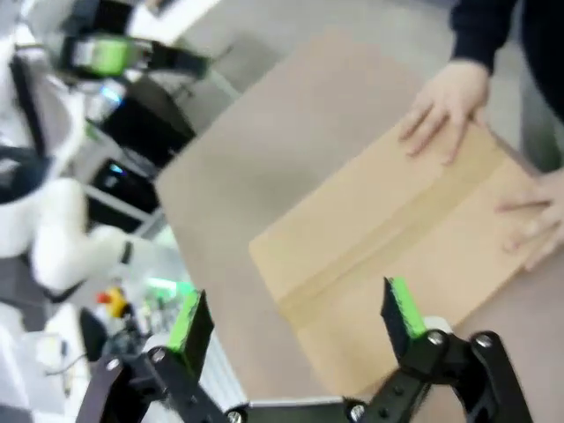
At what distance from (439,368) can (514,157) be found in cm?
46.2

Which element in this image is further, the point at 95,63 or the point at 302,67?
the point at 302,67

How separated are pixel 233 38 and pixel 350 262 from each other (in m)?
2.552

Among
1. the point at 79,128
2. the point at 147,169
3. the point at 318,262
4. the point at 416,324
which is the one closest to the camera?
the point at 416,324

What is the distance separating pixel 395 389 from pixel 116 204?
78.14 inches

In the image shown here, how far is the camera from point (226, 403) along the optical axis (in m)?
0.613

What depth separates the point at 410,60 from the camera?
5.028 ft

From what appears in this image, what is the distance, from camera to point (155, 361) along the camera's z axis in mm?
96

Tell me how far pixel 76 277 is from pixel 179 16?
4.306ft

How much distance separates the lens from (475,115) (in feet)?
1.159

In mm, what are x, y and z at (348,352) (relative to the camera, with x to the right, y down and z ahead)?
(74, 149, 333)

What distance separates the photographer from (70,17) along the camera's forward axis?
8.55 inches

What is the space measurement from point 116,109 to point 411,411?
1.719m

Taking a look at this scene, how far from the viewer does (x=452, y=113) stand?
13.90 inches

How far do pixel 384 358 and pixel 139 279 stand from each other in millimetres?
613

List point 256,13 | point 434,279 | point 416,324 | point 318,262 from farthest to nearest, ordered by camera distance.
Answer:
point 256,13 > point 318,262 > point 434,279 > point 416,324

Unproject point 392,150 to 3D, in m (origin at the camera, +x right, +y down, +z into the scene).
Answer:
(0.144, -0.090, 0.395)

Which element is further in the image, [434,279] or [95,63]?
[434,279]

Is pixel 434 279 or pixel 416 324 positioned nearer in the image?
pixel 416 324

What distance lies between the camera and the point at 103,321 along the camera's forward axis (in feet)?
3.055

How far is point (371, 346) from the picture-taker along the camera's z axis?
12.75 inches

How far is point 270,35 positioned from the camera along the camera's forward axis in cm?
215.2

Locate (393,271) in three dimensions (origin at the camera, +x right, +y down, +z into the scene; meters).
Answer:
(0.125, 0.060, 0.343)
